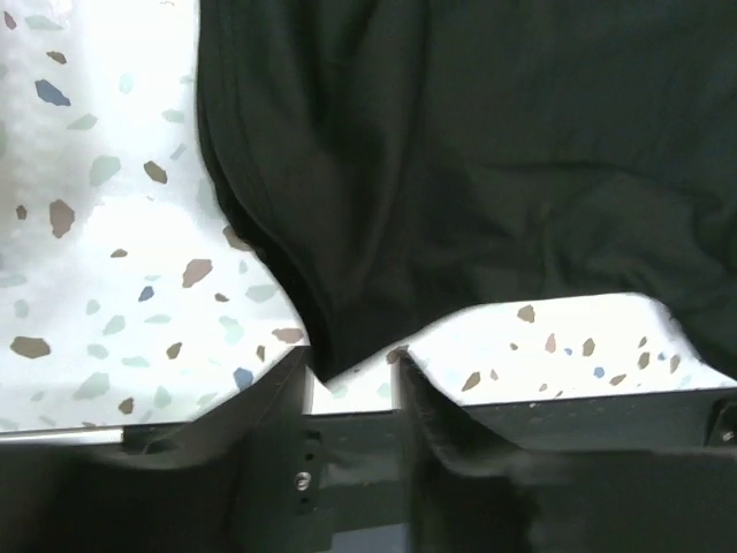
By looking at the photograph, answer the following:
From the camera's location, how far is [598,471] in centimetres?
3.2

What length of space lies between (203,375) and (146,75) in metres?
0.179

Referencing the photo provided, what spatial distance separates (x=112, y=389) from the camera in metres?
0.279

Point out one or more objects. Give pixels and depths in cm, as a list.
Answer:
- black t-shirt [461,173]: 29.4 cm

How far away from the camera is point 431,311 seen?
1.067 feet

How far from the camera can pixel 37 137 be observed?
0.226m

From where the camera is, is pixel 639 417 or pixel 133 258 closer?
pixel 133 258

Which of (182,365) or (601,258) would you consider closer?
(182,365)

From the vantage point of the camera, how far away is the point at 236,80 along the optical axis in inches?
9.40

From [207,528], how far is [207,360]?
251 mm

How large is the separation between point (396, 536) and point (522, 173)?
1.030 ft

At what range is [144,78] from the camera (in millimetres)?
230

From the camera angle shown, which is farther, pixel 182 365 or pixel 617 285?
pixel 617 285

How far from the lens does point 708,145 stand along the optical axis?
0.344 metres

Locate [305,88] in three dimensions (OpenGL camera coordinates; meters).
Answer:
(-0.039, 0.107, -0.249)

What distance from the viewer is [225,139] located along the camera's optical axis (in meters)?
0.247

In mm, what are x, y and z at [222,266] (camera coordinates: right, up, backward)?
(-93, 8, -273)

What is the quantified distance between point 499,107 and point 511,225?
81mm
